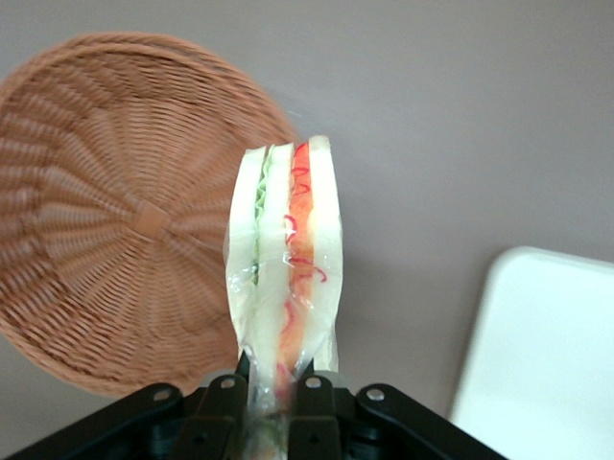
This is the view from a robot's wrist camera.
Estimate the distance that separates the sandwich at 287,259 and point 464,128. A rough figure will do.
27 cm

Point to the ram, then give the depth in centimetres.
ram not found

What's the depth of point 457,358 in this frame? A rough figure will do.
36 cm

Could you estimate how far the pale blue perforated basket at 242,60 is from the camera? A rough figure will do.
no pale blue perforated basket in view

I want to know how far the reddish-brown wicker basket at 115,220 is from the camera. A rough figure will do.
34 cm

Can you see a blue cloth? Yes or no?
no

How far is point 417,197 from me, looking through this camera? A rough figure will do.
35 cm

